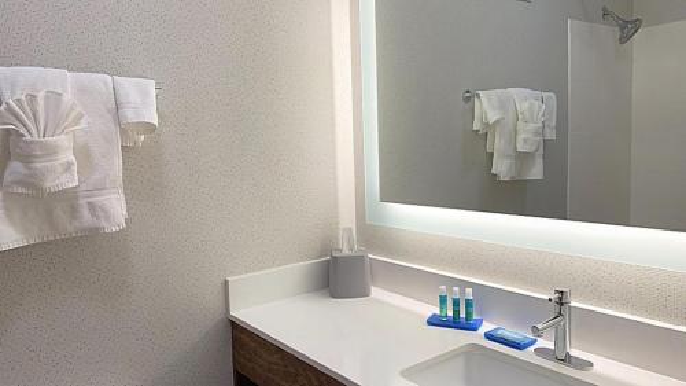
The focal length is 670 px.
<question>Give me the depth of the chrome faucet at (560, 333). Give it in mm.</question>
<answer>1411mm.</answer>
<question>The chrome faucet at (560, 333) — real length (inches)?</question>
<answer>6.3in.</answer>
